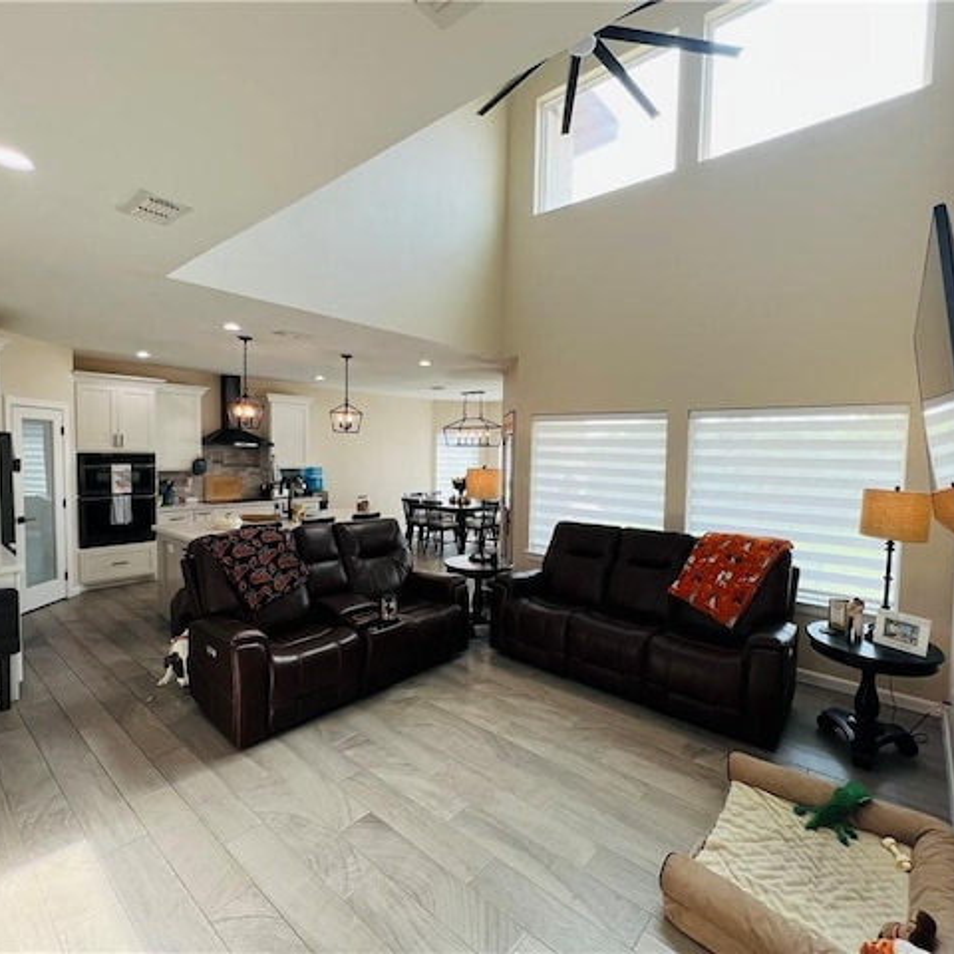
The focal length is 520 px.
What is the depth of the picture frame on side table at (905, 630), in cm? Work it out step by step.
Endpoints: (873, 625), (929, 639)
Physical size ≈ 31.6 cm
Size in pixels = √((929 − 873)² + (639 − 625)²) = 58 px
Depth = focal length × physical size ÷ size in pixels = 520 × 31.6 ÷ 58 = 283.3 cm
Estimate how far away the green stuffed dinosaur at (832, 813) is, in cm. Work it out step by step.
Endpoints: (793, 807), (857, 834)
Physical size ≈ 28.7 cm
Size in pixels = √((857 − 793)² + (834 − 807)²) = 69 px
Depth = focal length × physical size ÷ size in pixels = 520 × 28.7 ÷ 69 = 216.3 cm
